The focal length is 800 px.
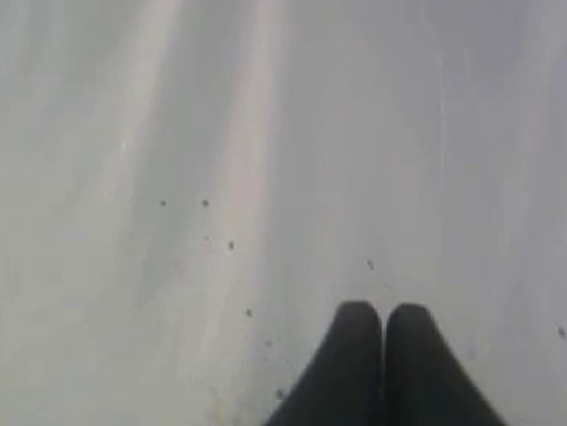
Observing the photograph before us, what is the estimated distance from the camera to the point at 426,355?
100 millimetres

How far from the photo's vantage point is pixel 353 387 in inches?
3.61

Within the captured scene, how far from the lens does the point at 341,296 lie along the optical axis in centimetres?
77.6

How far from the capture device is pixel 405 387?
9.3 cm

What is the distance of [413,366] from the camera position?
9.7 centimetres

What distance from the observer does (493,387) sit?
75.8 cm
